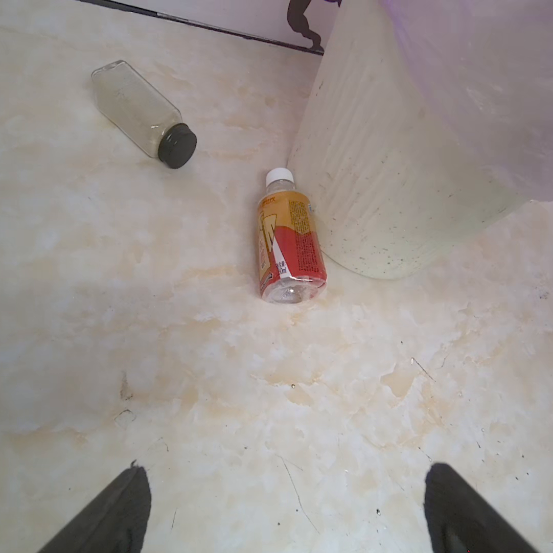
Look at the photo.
Input: fingertips to the black lid at (178, 143), full move in tool frame pls
Measure in centimeters.
Output: left by 10.4 centimeters, then up by 6.0 centimeters, then forward by 30.6 centimeters
Input: Need to know: does aligning with the bottle at (130, 100) require a leftward move of the jaws? True or false?
Output: true
Input: After going 60 centimeters forward, am I still short of the bottle at (130, 100)? True or false?
Output: false
Input: In the wrist image, what vertical offset does the bottle at (130, 100) have from the end effector's pointing axis, in centimeters?
Output: up by 9.6 centimeters
